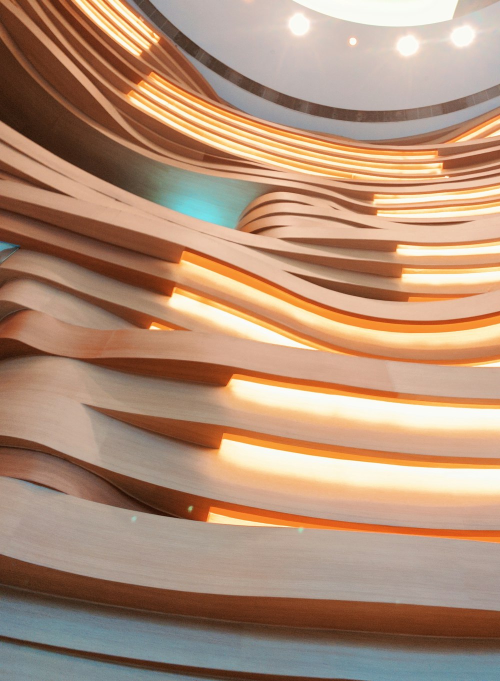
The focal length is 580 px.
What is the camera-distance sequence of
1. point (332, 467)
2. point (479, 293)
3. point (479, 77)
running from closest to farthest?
point (332, 467), point (479, 293), point (479, 77)

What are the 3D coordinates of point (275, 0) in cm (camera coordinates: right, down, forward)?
(46, -609, 1039)

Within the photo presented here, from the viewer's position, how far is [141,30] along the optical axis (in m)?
8.24

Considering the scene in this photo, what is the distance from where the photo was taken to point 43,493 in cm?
199

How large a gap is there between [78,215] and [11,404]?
3.93 feet

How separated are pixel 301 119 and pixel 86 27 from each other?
5082mm

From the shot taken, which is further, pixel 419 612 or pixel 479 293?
pixel 479 293

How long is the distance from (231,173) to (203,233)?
2.32m

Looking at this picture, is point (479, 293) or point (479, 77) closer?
point (479, 293)

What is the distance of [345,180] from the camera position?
20.9 feet

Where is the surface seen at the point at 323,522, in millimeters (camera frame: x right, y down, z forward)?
(285, 705, 2246)

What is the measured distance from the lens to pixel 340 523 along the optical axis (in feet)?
7.36

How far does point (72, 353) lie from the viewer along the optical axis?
8.38 ft

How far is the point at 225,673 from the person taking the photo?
1.71 metres

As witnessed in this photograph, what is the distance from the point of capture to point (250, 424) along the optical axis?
7.99 feet

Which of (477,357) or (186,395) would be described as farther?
(477,357)

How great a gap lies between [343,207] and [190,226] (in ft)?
8.41

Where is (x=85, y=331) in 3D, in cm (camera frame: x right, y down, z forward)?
(-75, -4, 266)

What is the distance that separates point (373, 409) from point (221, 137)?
5.12m

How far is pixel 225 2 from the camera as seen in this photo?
1028cm

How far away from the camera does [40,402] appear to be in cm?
224

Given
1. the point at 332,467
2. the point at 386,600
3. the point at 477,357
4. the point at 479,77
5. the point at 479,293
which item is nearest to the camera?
the point at 386,600

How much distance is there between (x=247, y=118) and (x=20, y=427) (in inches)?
252
